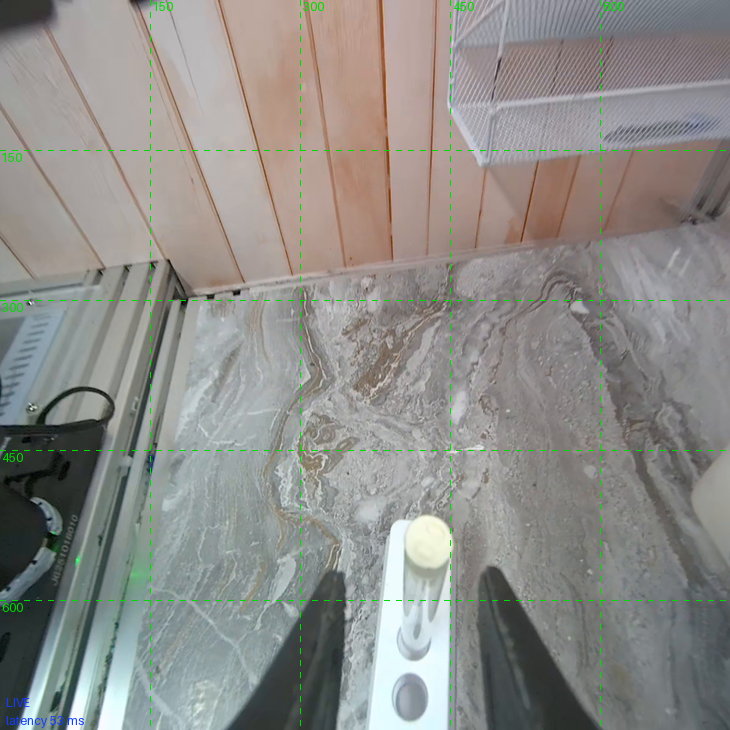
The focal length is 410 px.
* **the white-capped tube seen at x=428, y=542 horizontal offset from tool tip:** right 0.7 centimetres
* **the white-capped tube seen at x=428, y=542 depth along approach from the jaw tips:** 2.6 centimetres
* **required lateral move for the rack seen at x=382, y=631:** left
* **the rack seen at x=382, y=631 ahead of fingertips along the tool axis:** 6.7 centimetres
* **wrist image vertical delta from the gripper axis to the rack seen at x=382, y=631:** down 12.5 centimetres
